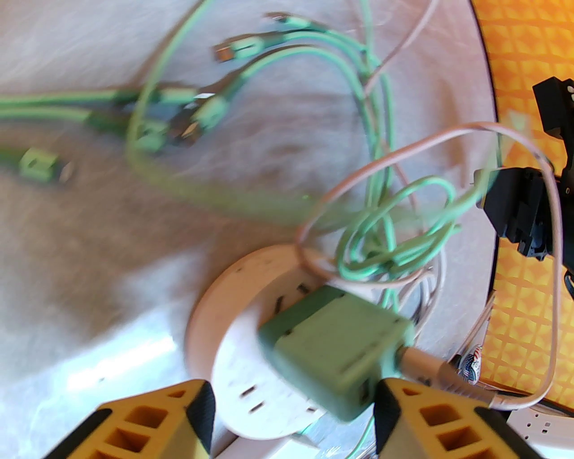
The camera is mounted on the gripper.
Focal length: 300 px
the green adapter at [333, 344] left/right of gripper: right
